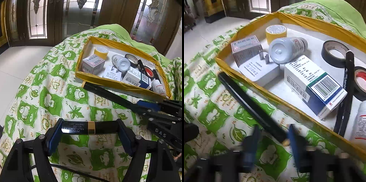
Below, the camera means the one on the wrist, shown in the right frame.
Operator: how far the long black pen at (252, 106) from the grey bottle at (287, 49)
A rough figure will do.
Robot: Approx. 80 mm
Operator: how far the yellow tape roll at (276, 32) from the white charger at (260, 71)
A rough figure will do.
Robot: Approx. 93 mm
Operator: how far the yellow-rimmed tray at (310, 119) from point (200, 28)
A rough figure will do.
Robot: Approx. 2845 mm
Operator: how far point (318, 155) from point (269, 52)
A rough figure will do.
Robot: Approx. 126 mm
